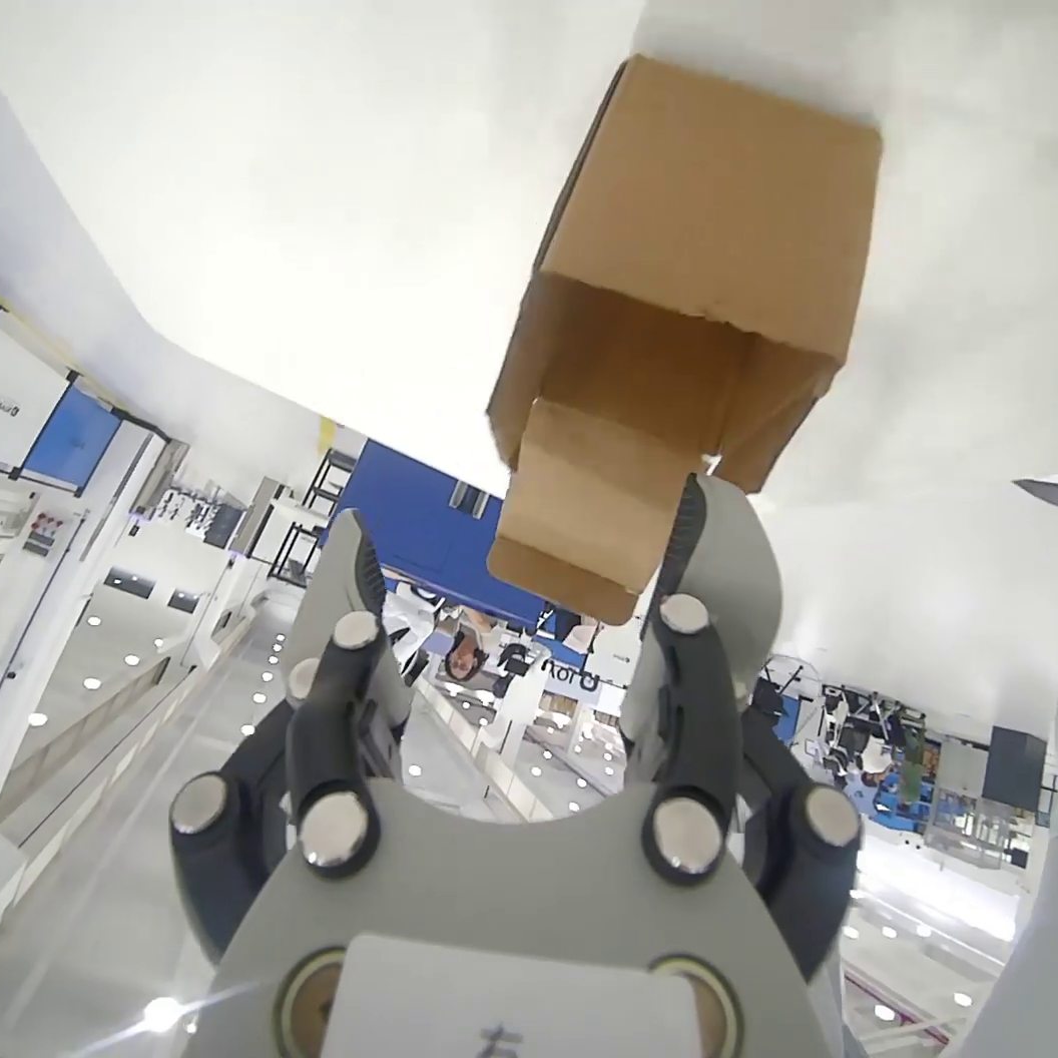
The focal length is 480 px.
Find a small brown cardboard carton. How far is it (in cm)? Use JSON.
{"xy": [730, 230], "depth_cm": 12.4}
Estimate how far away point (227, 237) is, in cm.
29.1
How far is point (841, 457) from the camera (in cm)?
28.0
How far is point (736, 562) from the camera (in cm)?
9.7
